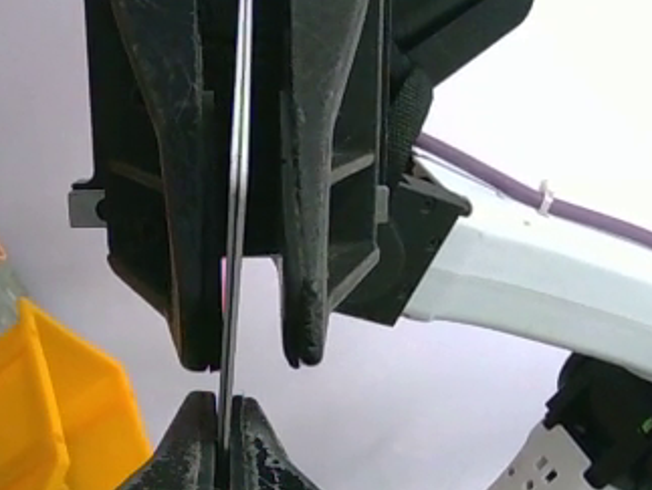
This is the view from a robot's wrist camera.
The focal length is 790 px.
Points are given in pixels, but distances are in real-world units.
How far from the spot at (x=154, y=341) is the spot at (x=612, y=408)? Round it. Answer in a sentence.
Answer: It comes to 48 cm.
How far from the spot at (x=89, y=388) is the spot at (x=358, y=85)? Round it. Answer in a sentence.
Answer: It comes to 46 cm.
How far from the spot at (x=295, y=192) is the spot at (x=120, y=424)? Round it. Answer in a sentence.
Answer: It comes to 48 cm.
